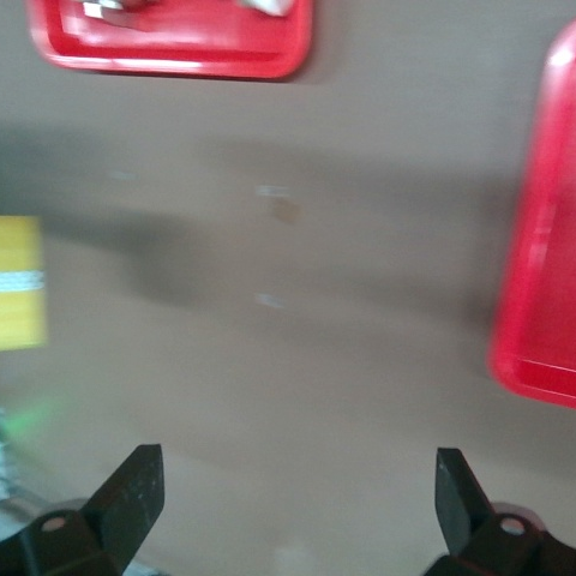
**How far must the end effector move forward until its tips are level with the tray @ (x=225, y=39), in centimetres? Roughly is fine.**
34 cm

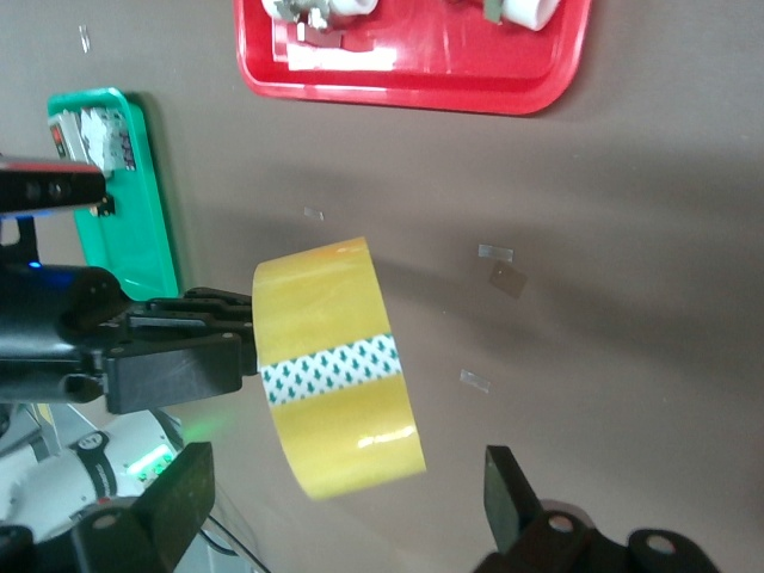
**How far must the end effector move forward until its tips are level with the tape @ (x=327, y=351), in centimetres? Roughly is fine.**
3 cm

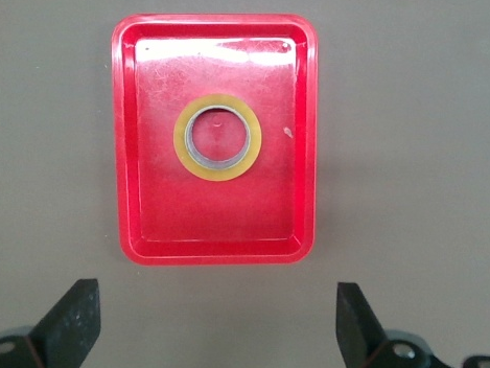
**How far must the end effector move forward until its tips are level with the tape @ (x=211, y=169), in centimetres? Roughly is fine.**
35 cm

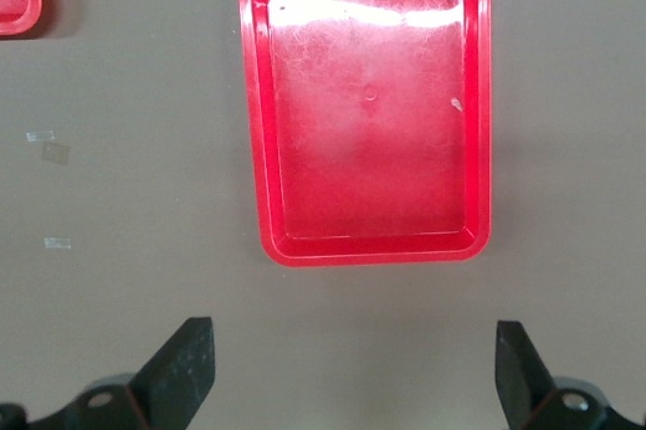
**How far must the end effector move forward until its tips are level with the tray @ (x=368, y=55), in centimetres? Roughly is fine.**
39 cm

